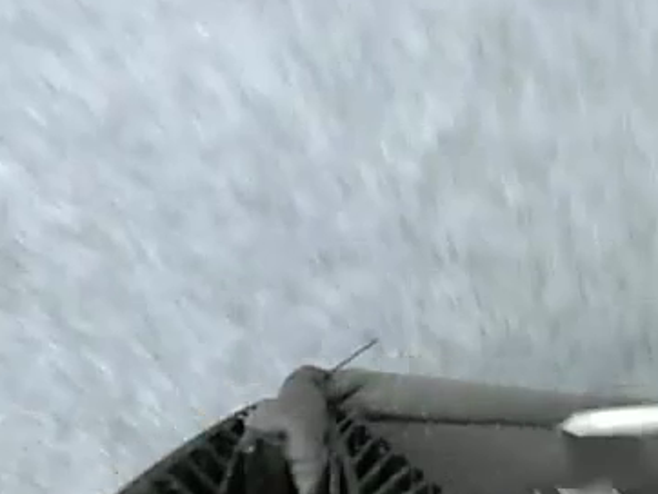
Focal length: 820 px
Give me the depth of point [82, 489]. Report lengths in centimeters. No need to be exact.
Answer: 30 cm
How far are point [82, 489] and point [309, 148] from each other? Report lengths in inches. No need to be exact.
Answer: 6 in
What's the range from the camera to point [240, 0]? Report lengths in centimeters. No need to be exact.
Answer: 34 cm
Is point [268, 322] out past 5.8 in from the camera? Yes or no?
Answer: yes
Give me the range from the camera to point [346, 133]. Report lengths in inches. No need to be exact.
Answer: 13 in
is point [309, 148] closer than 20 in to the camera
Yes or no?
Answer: yes
